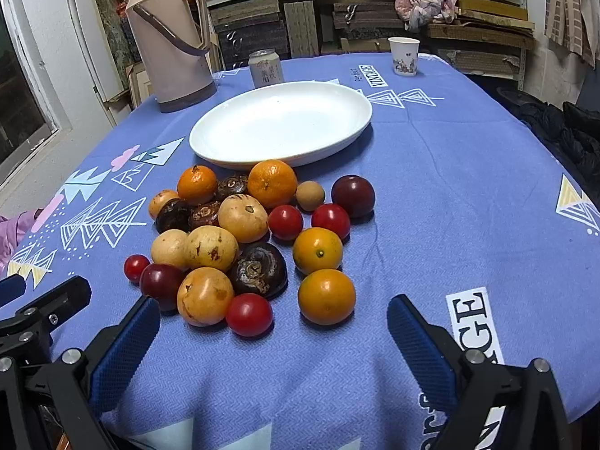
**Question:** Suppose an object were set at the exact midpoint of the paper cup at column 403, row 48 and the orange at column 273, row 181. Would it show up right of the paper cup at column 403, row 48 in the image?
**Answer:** no

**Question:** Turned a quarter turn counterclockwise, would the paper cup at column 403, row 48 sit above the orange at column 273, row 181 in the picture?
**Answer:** yes

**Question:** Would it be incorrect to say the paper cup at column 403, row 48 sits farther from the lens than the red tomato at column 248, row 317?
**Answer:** no

